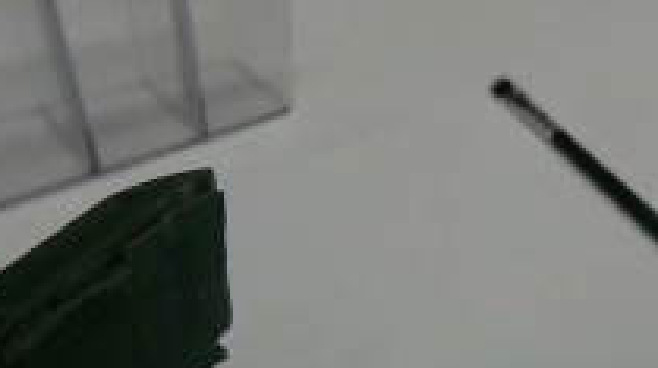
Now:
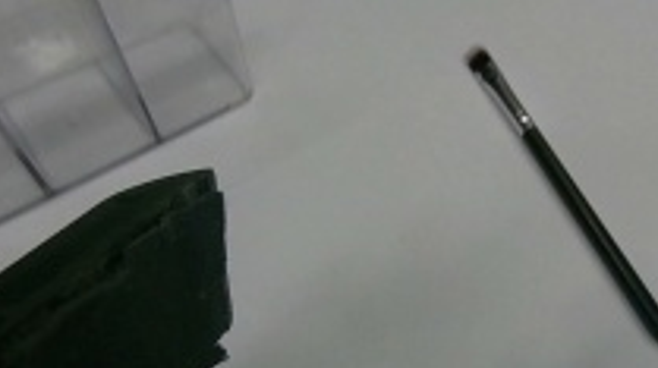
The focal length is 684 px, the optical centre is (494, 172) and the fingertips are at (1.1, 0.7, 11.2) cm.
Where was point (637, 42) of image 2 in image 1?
[643, 78]
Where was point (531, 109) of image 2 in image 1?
[556, 119]
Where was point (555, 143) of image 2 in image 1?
[582, 144]
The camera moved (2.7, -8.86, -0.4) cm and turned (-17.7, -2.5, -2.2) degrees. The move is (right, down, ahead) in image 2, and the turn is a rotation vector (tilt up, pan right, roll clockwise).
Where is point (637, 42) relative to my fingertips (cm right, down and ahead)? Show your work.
In image 1: (643, 78)
Lens distortion: small
With the camera's turn undone = (643, 78) rotated by (17.7, 2.5, 2.2) degrees = (699, -150)
Shift in y = -150 - 42 = -192 px
Pixels from centre = -150 - 172 = -322 px
Depth = (focal length * move down - pixels from centre * move ahead) / shift = (684 * (-8.86) - (-322) * (-0.4)) / (-192) = (-6060.24 - 128.8) / (-192) = -6189.04 / (-192) = 32.2 cm
Right of the camera = (x - centre x) * depth / focal length = (637 - 494) * 32.2 / 684 = 6.7 cm
Down from the camera = (y - centre y) * depth / focal length = (42 - 172) * 32.2 / 684 = -6.1 cm
Offset = (right, down, depth) - fingertips = (6.7, -6.1, 32.2) - (1.1, 0.7, 11.2) = (5.6, -6.8, 21.0) cm
Is that point where the fingertips would close? no
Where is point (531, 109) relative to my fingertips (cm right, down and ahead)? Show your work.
In image 1: (556, 119)
Lens distortion: small
With the camera's turn undone = (556, 119) rotated by (17.7, 2.5, 2.2) degrees = (599, -104)
Shift in y = -104 - 109 = -213 px
Pixels from centre = -104 - 172 = -276 px
Depth = (focal length * move down - pixels from centre * move ahead) / shift = (684 * (-8.86) - (-276) * (-0.4)) / (-213) = (-6060.24 - 110.4) / (-213) = -6170.64 / (-213) = 29.0 cm
Right of the camera = (x - centre x) * depth / focal length = (531 - 494) * 29.0 / 684 = 1.6 cm
Down from the camera = (y - centre y) * depth / focal length = (109 - 172) * 29.0 / 684 = -2.7 cm
Offset = (right, down, depth) - fingertips = (1.6, -2.7, 29.0) - (1.1, 0.7, 11.2) = (0.5, -3.4, 17.8) cm
Is that point where the fingertips would close? no
